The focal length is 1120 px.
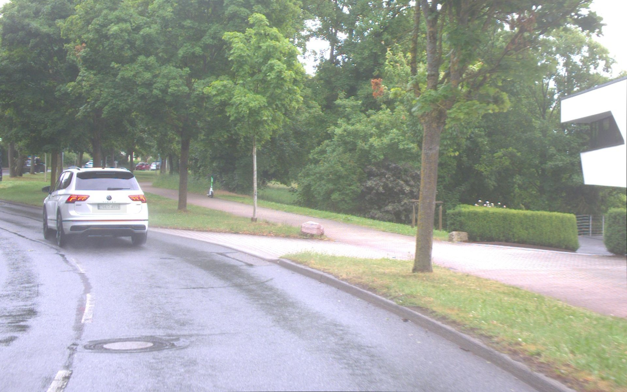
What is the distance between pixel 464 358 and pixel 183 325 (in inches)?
128

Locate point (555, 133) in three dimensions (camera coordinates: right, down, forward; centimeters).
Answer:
(1423, -342, 6525)

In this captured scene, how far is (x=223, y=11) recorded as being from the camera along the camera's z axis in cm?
3646

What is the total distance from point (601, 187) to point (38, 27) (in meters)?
34.0

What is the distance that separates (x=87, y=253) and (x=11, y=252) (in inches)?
57.0

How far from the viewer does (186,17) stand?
34.7m

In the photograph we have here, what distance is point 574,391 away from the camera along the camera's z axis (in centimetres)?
748

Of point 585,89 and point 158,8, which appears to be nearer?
point 158,8

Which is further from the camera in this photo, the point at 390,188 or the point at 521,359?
the point at 390,188

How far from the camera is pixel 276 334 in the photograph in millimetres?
10835

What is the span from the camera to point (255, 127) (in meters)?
31.9

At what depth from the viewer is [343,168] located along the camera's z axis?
172 feet

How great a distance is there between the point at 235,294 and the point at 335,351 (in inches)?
185

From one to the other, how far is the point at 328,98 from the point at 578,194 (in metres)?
15.6

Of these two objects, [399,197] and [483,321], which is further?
[399,197]

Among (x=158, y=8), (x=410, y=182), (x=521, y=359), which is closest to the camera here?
(x=521, y=359)

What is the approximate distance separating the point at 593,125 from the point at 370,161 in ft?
50.3

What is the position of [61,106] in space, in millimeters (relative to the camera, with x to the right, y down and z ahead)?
(-10203, -3500, 45756)

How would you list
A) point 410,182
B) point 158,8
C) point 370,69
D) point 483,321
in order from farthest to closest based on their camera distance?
point 370,69
point 410,182
point 158,8
point 483,321

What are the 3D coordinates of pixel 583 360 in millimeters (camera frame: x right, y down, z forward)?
(2033, 1254, 8369)

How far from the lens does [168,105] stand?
34345mm

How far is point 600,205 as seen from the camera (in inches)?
2463

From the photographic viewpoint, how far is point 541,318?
36.2 ft
